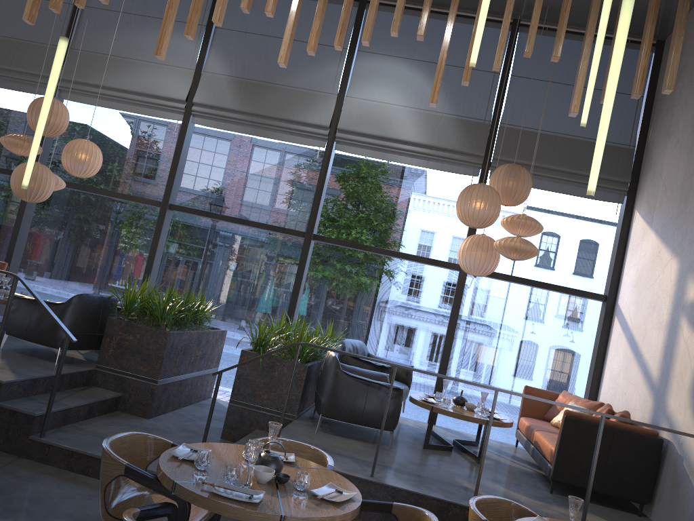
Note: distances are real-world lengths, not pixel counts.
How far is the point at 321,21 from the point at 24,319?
4093 millimetres

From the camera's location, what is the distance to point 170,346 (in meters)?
6.23

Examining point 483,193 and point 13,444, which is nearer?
point 13,444

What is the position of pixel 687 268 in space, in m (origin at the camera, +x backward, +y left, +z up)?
(-5.47, -3.10, -0.08)

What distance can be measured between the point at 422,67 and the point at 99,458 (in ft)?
19.9

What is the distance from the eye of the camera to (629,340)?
6.60 metres

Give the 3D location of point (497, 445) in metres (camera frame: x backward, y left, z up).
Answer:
(-7.05, -1.76, -2.17)

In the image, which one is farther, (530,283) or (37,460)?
(530,283)

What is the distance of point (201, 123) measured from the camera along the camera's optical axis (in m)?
8.34

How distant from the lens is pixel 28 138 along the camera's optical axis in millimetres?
7231

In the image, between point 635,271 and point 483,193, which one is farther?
point 635,271

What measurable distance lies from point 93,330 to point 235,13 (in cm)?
485

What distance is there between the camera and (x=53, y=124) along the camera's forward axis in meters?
7.17

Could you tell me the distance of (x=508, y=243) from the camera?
6146 mm

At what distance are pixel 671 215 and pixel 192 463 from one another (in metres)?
5.33

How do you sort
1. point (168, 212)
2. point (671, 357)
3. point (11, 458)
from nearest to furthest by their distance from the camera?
point (11, 458), point (671, 357), point (168, 212)

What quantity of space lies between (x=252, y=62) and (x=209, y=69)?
623 mm

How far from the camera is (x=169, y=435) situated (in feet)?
18.7

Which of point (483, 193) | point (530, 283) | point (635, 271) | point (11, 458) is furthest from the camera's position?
point (530, 283)

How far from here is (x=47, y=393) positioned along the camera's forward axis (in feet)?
18.0

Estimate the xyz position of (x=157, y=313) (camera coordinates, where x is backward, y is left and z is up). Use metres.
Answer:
(-6.24, 1.97, -0.55)

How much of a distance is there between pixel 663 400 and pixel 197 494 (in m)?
4.41

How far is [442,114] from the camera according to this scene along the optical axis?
790 cm
